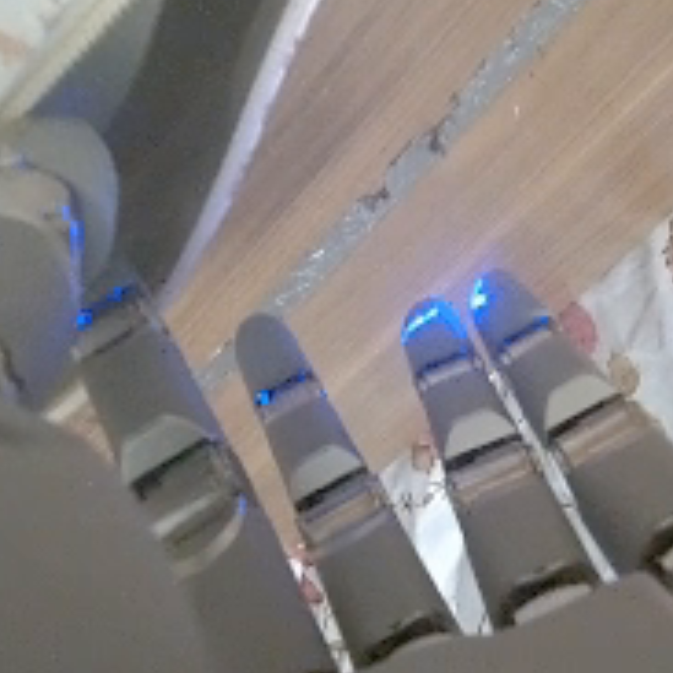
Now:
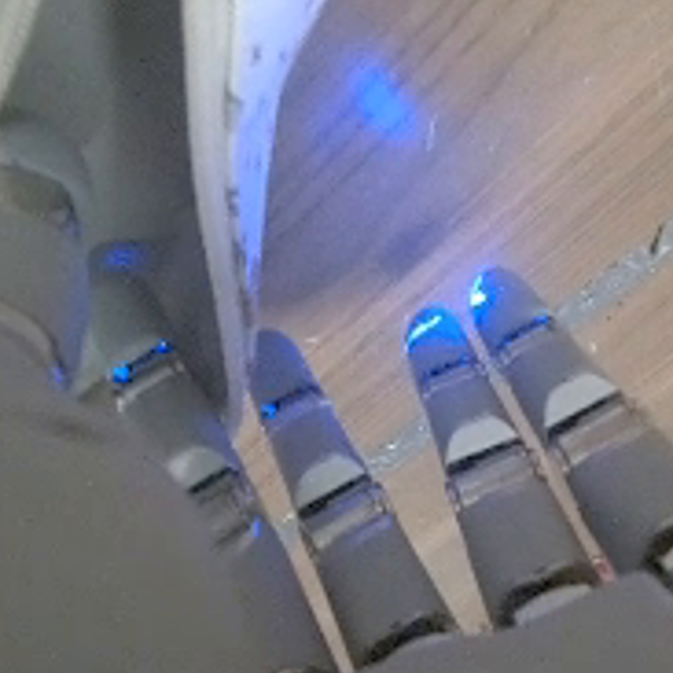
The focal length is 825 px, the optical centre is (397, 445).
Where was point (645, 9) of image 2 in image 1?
out of view
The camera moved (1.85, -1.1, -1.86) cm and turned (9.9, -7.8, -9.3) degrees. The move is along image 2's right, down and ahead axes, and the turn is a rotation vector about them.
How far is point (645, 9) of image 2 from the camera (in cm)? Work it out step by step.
In image 1: out of view, so can't triangulate
Depth ≈ 17.6 cm
